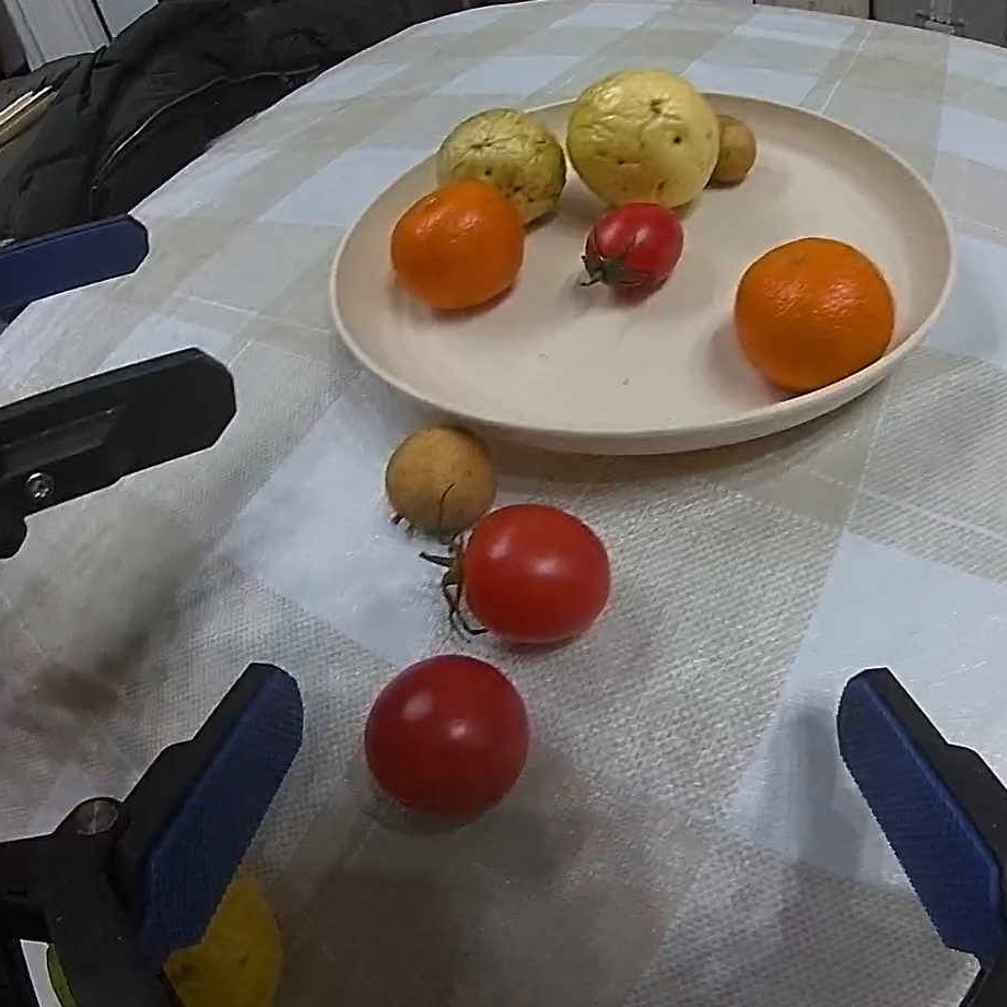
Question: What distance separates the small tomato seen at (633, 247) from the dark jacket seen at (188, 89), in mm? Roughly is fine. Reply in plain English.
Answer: roughly 798mm

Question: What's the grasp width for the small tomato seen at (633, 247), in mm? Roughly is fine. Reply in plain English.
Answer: Looks like 27mm.

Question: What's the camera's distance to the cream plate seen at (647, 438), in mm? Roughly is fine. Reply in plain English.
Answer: Around 142mm.

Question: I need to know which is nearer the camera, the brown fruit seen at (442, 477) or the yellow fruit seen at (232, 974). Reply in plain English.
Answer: Should be the yellow fruit.

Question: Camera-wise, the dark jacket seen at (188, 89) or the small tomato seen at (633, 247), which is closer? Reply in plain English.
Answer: Going with the small tomato.

